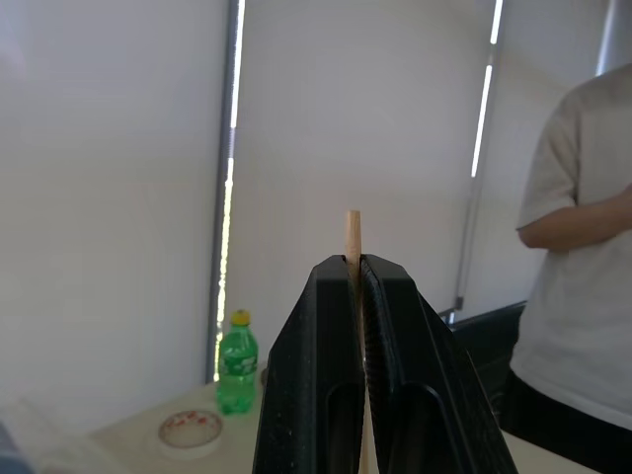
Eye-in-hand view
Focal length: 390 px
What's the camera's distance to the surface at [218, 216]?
about 86.1cm
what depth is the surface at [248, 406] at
about 65.9cm
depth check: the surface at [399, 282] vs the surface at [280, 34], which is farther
the surface at [280, 34]
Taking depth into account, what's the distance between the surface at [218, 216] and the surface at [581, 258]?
about 78.8cm
